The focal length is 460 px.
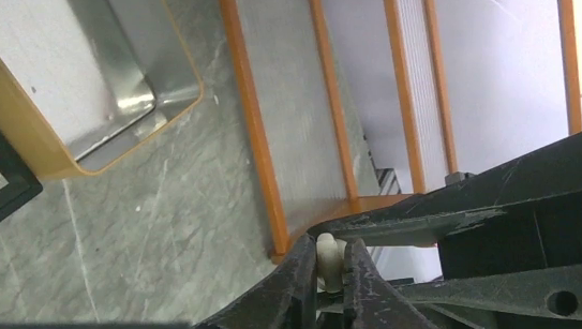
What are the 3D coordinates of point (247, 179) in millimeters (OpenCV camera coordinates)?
(-41, 15, 459)

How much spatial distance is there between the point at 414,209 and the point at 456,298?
0.03m

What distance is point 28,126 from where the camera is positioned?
256mm

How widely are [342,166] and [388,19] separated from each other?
0.24 meters

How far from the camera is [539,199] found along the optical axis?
15.2 cm

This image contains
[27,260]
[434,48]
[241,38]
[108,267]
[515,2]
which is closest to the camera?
[27,260]

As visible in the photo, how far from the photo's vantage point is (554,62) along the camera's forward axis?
56.9 centimetres

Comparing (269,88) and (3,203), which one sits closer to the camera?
(3,203)

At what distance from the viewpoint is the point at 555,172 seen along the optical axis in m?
0.15

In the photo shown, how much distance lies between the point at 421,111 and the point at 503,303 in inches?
12.94

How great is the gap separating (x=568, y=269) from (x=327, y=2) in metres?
0.55

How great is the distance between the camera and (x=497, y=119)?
645mm

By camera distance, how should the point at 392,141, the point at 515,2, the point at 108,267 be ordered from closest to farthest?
the point at 108,267 < the point at 515,2 < the point at 392,141

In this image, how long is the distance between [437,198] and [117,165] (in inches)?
9.85

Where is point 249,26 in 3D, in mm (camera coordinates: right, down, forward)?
(-39, -137, 476)

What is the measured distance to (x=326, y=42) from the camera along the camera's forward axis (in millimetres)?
576

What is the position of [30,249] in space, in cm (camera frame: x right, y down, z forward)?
(-15.0, 5.0, 28.8)

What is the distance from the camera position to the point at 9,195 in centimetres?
26.6

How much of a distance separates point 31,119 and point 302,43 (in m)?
0.35

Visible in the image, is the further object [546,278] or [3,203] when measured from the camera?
[3,203]

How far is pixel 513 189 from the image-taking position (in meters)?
0.15

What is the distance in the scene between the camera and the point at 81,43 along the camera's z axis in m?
0.33

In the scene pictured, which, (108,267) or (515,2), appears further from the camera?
(515,2)
